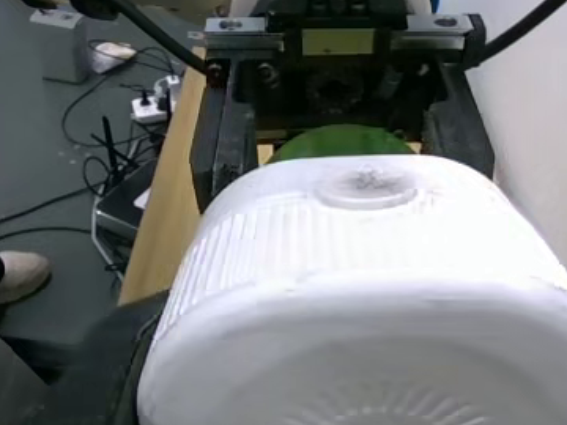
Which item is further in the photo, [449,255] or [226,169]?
[226,169]

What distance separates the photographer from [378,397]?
6.4 cm

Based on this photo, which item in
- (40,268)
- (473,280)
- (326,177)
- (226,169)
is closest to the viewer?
(473,280)

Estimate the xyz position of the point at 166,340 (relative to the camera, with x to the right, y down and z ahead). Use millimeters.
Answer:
(-12, 14, 65)

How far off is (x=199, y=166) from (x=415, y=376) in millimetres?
94

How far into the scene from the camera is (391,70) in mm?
173

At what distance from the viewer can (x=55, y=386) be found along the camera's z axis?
0.07m

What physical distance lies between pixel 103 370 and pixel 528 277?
0.05 metres

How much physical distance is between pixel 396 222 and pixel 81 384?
0.130ft

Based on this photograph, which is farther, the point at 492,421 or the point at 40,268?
the point at 40,268

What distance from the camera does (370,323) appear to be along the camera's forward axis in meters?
0.06

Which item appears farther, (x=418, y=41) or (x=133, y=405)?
(x=418, y=41)

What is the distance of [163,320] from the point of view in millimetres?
70

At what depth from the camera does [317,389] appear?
0.209 ft

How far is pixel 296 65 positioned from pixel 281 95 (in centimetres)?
1.0

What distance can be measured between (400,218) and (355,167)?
1.5 cm

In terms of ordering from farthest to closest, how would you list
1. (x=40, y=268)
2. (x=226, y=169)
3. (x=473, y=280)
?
1. (x=40, y=268)
2. (x=226, y=169)
3. (x=473, y=280)

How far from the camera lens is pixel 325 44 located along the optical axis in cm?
16.9

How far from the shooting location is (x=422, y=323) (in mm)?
61

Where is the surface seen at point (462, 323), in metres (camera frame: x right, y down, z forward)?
(0.018, 0.011, 0.061)

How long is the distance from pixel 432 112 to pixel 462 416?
0.351ft

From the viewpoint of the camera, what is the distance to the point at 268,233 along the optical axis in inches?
2.84

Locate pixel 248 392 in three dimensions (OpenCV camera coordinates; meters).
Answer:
(-0.004, 0.019, 0.063)
